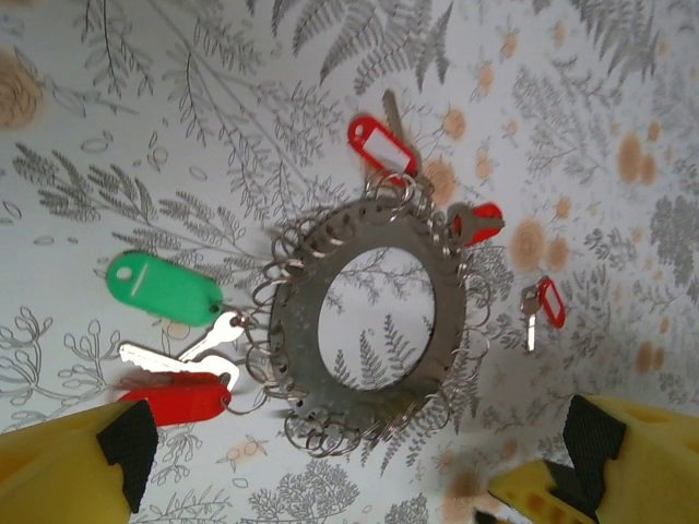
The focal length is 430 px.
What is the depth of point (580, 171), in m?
0.35
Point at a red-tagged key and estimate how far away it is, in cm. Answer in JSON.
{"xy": [549, 297], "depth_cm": 34.4}
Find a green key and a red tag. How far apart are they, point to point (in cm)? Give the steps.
Green key: pixel (144, 281), depth ~ 17.6 cm
Red tag: pixel (194, 397), depth ~ 18.7 cm
Difference across the image ~ 5.5 cm
Depth difference = 18.7 - 17.6 = 1.1 cm
Distance = sqrt(difference across the image**2 + depth difference**2) = sqrt(5.5**2 + 1.1**2) = 5.6 cm
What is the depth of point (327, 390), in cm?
23.3
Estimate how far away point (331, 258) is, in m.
0.23
